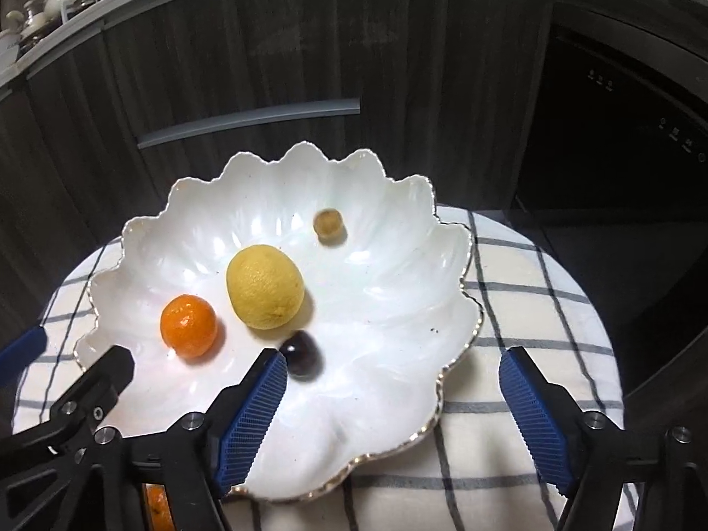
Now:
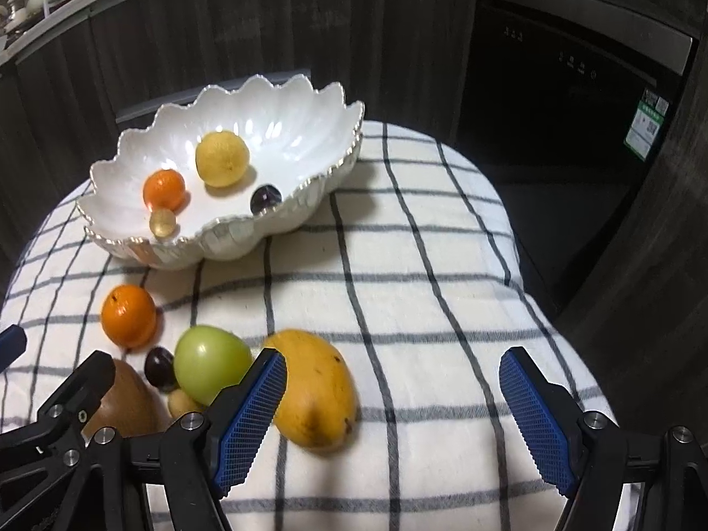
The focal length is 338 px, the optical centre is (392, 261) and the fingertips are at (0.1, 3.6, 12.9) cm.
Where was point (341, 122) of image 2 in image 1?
[434, 241]
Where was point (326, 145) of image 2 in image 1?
[413, 272]
